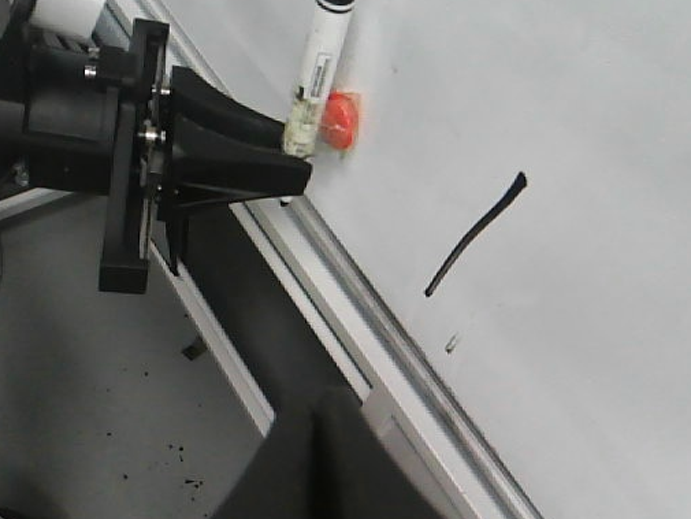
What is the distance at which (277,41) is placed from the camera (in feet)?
1.111

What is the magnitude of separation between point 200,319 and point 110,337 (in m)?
0.515

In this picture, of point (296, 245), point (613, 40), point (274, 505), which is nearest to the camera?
point (274, 505)

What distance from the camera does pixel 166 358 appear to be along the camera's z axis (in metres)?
1.208

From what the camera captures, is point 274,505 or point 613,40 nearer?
point 274,505

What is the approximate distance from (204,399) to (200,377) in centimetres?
4.2

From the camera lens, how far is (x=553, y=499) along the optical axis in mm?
302

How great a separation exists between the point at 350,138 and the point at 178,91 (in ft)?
0.263

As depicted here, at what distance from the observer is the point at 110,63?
0.271 m

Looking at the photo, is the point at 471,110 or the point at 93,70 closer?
the point at 471,110

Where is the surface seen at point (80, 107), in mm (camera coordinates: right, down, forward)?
(-108, -62, 271)

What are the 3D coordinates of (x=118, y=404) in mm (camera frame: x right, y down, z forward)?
(-393, 251, 1148)

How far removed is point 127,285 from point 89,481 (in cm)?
93.2

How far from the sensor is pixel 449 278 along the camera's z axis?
0.298 meters

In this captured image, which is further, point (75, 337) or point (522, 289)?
point (75, 337)

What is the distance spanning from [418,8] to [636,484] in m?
0.190

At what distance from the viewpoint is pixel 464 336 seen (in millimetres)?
307

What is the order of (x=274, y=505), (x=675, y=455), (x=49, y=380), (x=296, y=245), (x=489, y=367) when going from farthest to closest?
(x=49, y=380) > (x=296, y=245) > (x=489, y=367) > (x=675, y=455) > (x=274, y=505)

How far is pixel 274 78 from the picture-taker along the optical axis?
14.10 inches

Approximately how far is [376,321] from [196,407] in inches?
34.57

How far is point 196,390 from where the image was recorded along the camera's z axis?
3.893ft

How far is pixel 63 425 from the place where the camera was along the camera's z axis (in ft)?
3.651

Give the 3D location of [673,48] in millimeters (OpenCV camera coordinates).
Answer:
(82, -53, 173)
